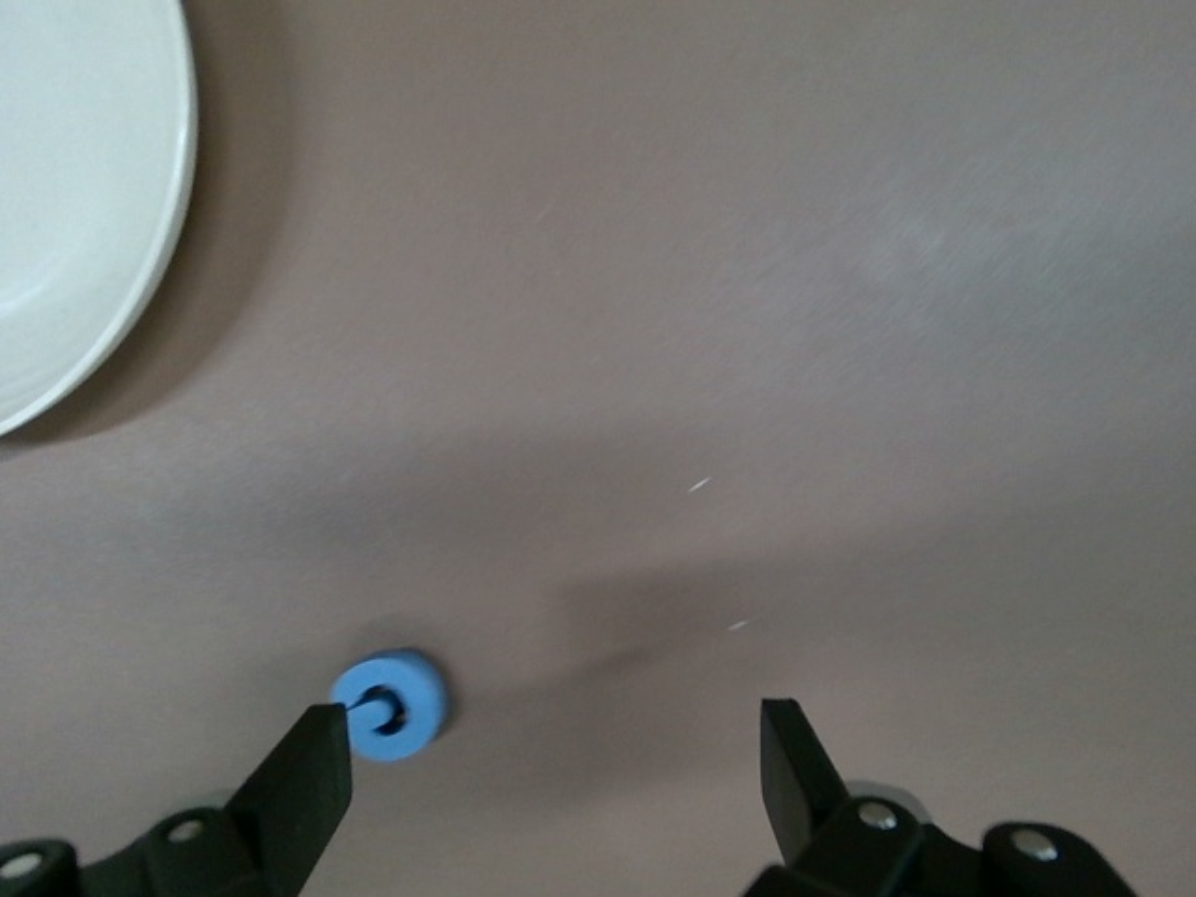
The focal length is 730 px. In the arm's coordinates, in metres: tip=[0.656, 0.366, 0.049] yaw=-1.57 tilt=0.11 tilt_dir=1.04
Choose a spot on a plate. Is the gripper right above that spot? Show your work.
Plate: at (98, 75)
Going straight down, the gripper lands at: (580, 643)
Gap right in the image: about -0.131 m
Gap up in the image: about 0.164 m
Image right, in the arm's axes = (cos(yaw), sin(yaw)) = (cos(-1.57), sin(-1.57)) = (0.001, -1.000)
Image up, in the arm's axes = (-sin(yaw), cos(yaw)) = (1.000, 0.001)
Move = gap right * image right + gap up * image up = -0.131 * (0.001, -1.000) + 0.164 * (1.000, 0.001) = (0.164, 0.131) m
Goal = tip + move = (0.656, 0.366) + (0.164, 0.131) = (0.820, 0.497) m
Length of the move = sqrt(0.164^2 + 0.131^2) = 0.210 m
Lined up (within 0.02 m)? 0.210 >= 0.02, so no
